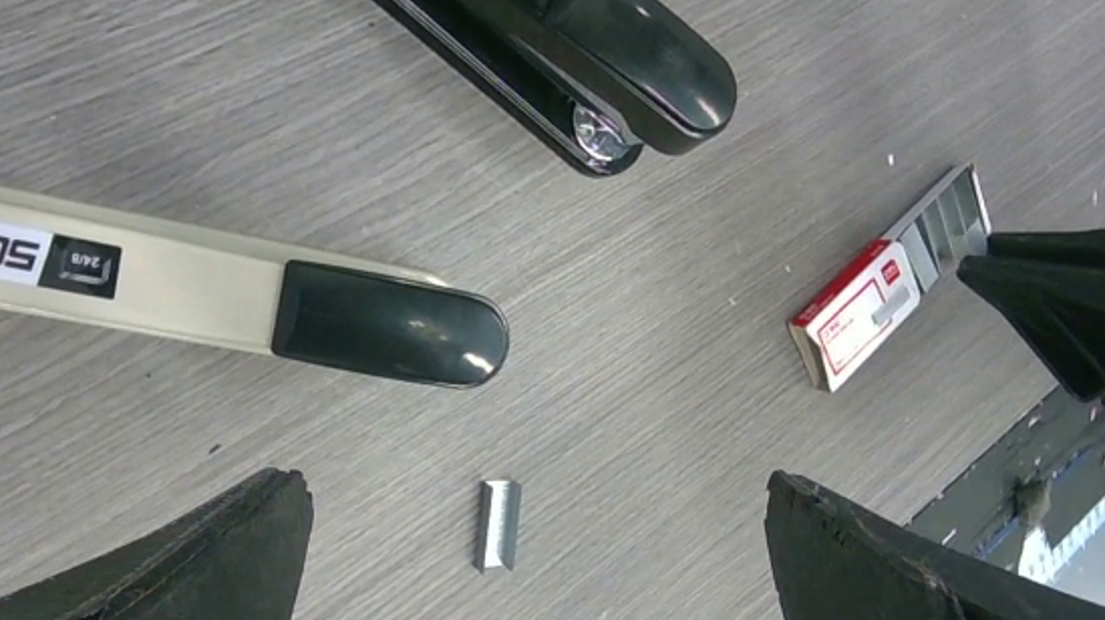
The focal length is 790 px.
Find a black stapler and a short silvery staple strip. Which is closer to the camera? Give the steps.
Black stapler: pixel (532, 13), depth ≈ 21.6 cm
Short silvery staple strip: pixel (494, 524), depth ≈ 29.8 cm
Compare the depths: 21.6 < 29.8
Closer: black stapler
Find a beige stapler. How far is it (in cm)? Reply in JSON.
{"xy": [210, 286], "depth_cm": 19.6}
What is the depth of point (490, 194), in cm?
27.8
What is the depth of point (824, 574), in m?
0.119
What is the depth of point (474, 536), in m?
0.300
